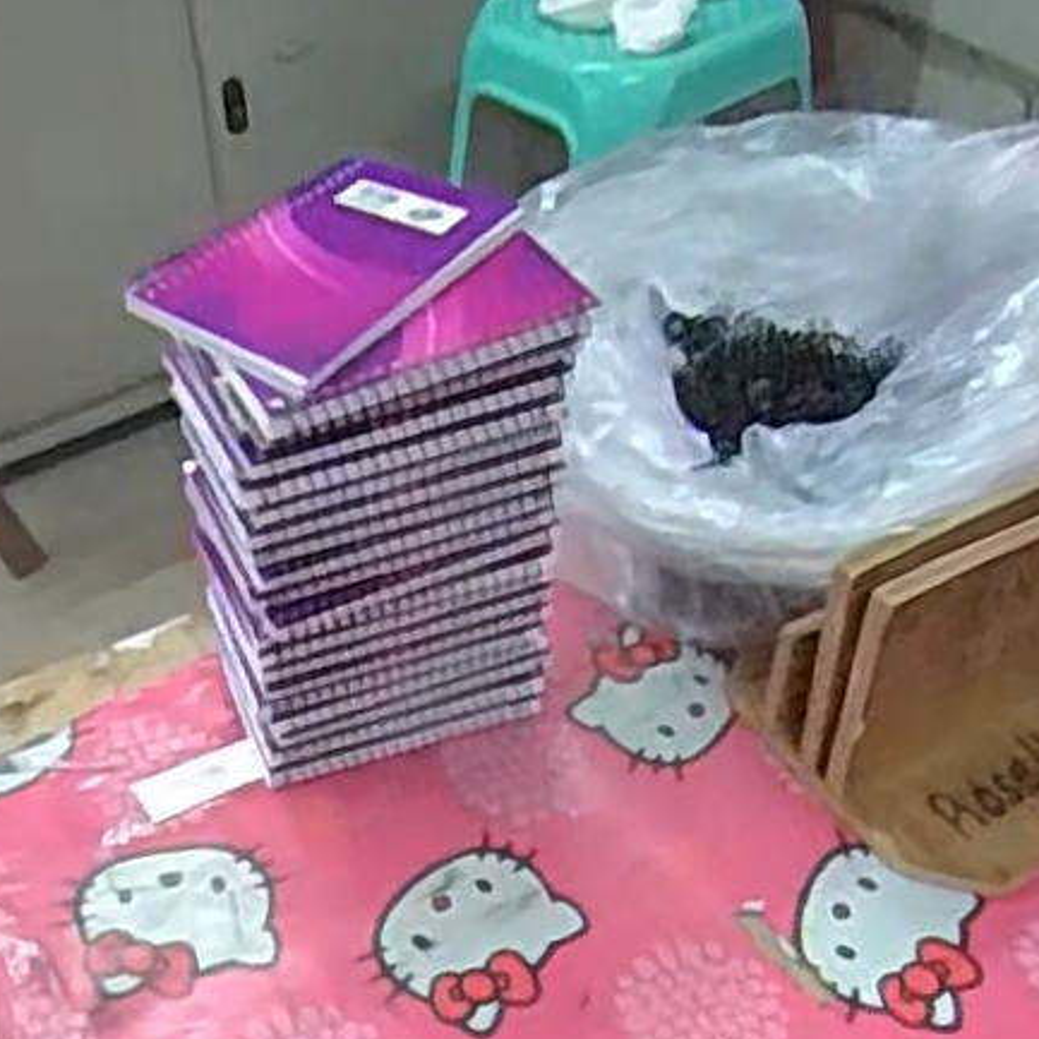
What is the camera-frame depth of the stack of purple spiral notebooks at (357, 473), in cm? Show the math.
Opposite edges: (357, 159), (357, 768)
True size across the line of sight: about 25.4 cm
Apparent size = 768 - 159 = 609 px
Focal length: about 1510 px
Depth = focal length * true size / apparent size = 1510 * 25.4 / 609 = 63.0 cm
